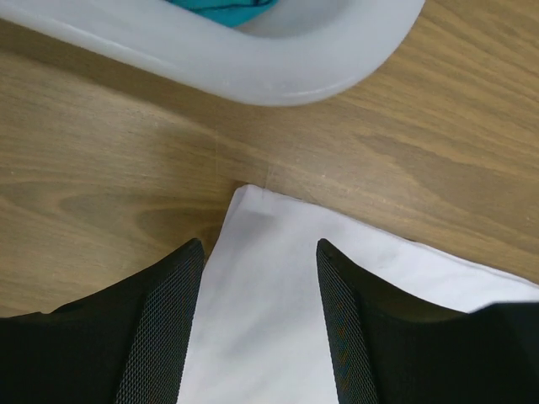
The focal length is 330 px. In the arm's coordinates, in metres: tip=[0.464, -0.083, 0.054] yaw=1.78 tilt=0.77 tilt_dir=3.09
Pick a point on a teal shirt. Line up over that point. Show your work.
Teal shirt: pixel (231, 13)
Where the gripper would land: (244, 231)
Gap right in the picture: about -0.011 m
Gap up in the picture: about 0.095 m
Picture right, in the arm's axes = (cos(yaw), sin(yaw)) = (cos(1.78), sin(1.78)) = (-0.208, 0.978)
Picture up, in the arm's axes = (-sin(yaw), cos(yaw)) = (-0.978, -0.208)
Move = gap right * picture right + gap up * picture up = -0.011 * (-0.208, 0.978) + 0.095 * (-0.978, -0.208) = (-0.091, -0.031) m
Goal = tip + move = (0.464, -0.083) + (-0.091, -0.031) = (0.373, -0.114) m
Distance to move = sqrt((-0.091)^2 + (-0.031)^2) = 0.096 m
Already lined up (within 0.02 m)? 0.096 >= 0.02, so no
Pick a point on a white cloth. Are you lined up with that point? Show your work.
White cloth: pixel (258, 351)
Where the gripper would land: (244, 231)
Gap right in the picture: about 0.009 m
Gap up in the picture: about -0.075 m
Picture right, in the arm's axes = (cos(yaw), sin(yaw)) = (cos(1.78), sin(1.78)) = (-0.208, 0.978)
Picture up, in the arm's axes = (-sin(yaw), cos(yaw)) = (-0.978, -0.208)
Move = gap right * picture right + gap up * picture up = 0.009 * (-0.208, 0.978) + (-0.075) * (-0.978, -0.208) = (0.071, 0.024) m
Goal = tip + move = (0.464, -0.083) + (0.071, 0.024) = (0.535, -0.059) m
Distance to move = sqrt(0.071^2 + 0.024^2) = 0.075 m
Lined up (within 0.02 m)? 0.075 >= 0.02, so no
